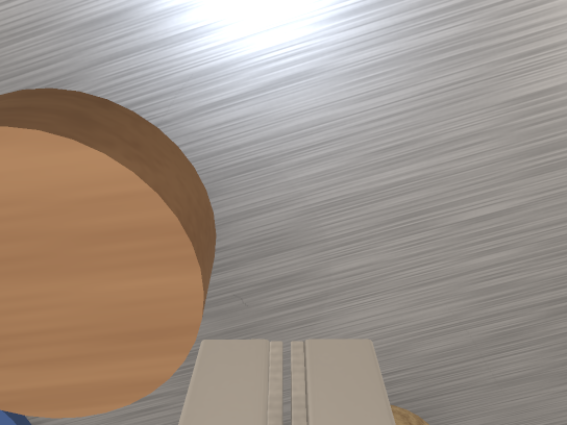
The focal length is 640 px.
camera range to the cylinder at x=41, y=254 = 4.5 inches
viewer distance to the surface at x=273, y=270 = 5.6 inches
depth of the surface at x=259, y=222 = 5.4 inches
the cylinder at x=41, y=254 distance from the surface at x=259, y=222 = 1.7 inches
